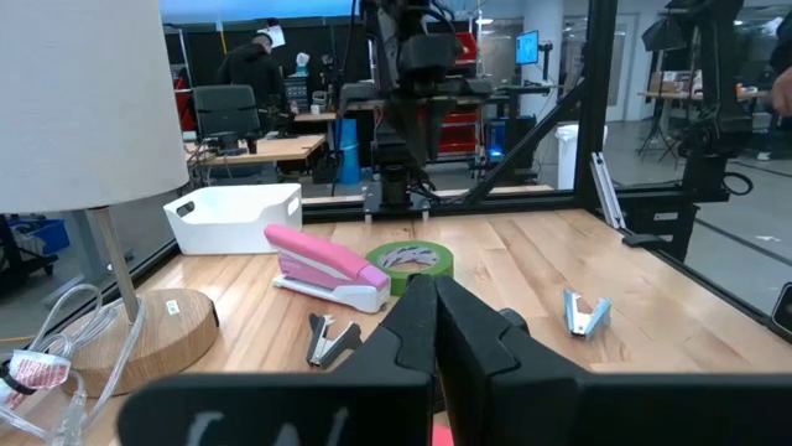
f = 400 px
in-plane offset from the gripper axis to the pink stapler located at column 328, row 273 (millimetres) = left by 95, down by 157
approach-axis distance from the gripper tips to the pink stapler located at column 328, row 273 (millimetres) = 330
